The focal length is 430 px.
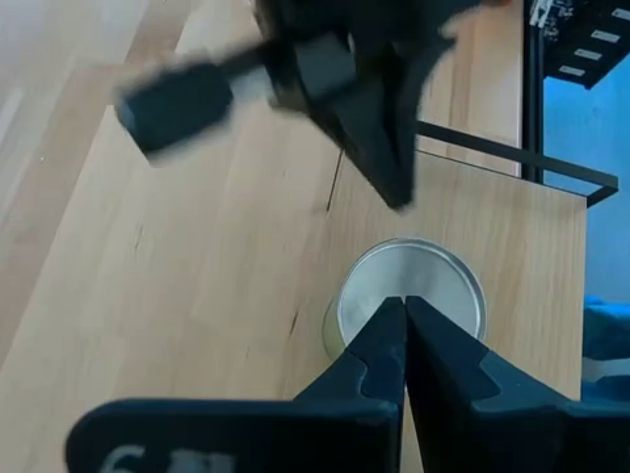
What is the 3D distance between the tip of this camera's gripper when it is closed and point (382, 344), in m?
0.034

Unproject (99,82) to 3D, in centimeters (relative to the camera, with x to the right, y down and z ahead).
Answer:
(-23.4, -16.8, 48.9)

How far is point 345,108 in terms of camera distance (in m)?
0.170

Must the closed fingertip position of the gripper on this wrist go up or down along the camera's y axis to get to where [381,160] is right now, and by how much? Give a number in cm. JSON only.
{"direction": "up", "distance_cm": 5.4}

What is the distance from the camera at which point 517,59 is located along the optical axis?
0.545 metres

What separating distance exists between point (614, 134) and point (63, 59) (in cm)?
176.0

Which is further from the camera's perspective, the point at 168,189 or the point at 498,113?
the point at 498,113

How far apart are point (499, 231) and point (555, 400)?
0.272 m

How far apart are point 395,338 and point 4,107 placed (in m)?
0.537

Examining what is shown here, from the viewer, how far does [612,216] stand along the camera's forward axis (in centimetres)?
139.4

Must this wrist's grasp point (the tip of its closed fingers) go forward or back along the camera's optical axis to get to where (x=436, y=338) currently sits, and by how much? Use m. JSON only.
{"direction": "back", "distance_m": 0.030}

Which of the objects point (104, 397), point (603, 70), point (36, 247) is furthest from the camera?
point (603, 70)

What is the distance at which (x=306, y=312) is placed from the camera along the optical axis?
0.424 m

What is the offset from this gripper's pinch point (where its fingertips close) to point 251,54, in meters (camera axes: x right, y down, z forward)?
(-0.045, -0.088, 0.055)

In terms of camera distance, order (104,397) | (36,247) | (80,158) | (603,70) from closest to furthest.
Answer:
1. (104,397)
2. (36,247)
3. (80,158)
4. (603,70)

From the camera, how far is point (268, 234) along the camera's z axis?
447 millimetres

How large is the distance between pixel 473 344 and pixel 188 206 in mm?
410

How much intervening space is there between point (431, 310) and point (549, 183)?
0.910 feet

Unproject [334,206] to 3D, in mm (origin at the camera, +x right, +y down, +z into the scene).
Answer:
(14, -21, 301)

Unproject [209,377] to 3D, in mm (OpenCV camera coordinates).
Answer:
(-96, 130, 400)

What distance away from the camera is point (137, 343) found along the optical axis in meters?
0.406

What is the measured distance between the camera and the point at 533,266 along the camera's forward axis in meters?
0.298

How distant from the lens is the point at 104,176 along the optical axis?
1.491ft

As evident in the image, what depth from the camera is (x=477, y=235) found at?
302mm

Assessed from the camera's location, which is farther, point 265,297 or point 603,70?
point 603,70

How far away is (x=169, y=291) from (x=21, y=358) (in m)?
0.132
